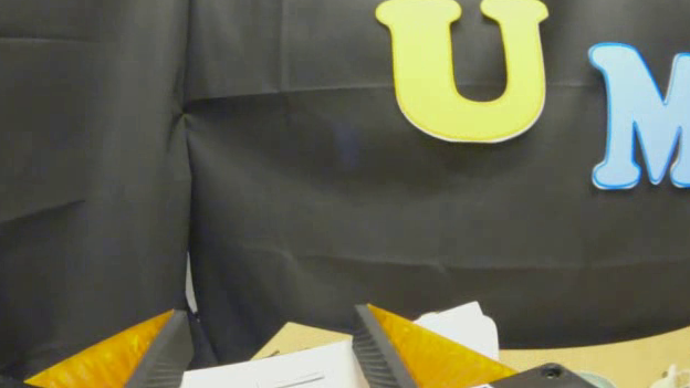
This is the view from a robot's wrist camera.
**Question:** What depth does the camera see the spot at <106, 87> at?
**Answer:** approx. 0.64 m

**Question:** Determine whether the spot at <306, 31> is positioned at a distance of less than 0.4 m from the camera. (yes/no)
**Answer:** no

